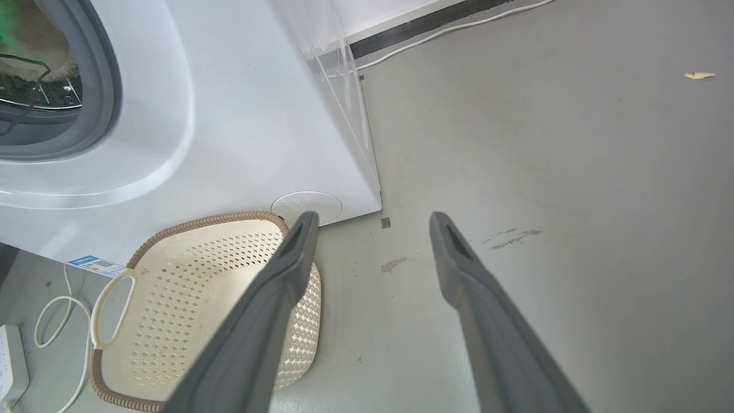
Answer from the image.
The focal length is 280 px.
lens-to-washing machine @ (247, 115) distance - 29 cm
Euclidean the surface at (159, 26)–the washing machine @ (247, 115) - 10 cm
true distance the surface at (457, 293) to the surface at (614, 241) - 45 cm
